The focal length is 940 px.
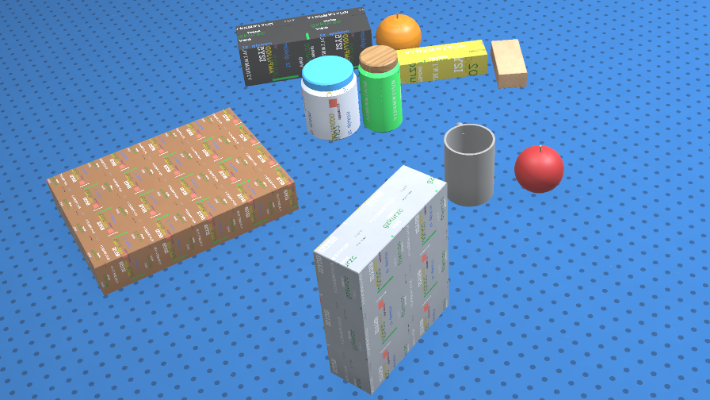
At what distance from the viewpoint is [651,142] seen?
137.0 centimetres

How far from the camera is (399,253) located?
3.278ft

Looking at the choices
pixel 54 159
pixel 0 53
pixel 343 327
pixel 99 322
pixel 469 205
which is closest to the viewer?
pixel 343 327

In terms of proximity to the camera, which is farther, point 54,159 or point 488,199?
point 54,159

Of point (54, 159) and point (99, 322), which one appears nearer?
point (99, 322)

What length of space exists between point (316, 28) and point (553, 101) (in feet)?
1.315

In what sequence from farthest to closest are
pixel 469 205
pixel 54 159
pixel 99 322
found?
pixel 54 159 > pixel 469 205 > pixel 99 322

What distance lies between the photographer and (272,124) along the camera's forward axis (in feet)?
4.836

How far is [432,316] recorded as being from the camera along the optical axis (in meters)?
1.134

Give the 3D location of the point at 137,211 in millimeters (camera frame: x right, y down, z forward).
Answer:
(-293, 15, 1263)

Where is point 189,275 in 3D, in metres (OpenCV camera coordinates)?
(-0.218, 0.100, 1.238)

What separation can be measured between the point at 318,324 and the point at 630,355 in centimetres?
37.1

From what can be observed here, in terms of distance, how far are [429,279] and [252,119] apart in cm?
51.9

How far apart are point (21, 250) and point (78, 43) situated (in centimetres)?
53.8

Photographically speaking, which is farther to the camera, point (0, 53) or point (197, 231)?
point (0, 53)

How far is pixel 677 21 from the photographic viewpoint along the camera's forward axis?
160.4cm

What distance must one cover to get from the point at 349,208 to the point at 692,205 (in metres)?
0.464

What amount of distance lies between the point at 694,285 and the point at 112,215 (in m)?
0.756

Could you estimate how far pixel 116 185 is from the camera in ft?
4.291

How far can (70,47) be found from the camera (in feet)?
5.559

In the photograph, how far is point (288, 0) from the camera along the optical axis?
176.0 cm

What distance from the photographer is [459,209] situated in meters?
1.293

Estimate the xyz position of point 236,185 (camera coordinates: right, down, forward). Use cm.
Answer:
(-16.3, -2.0, 128.8)
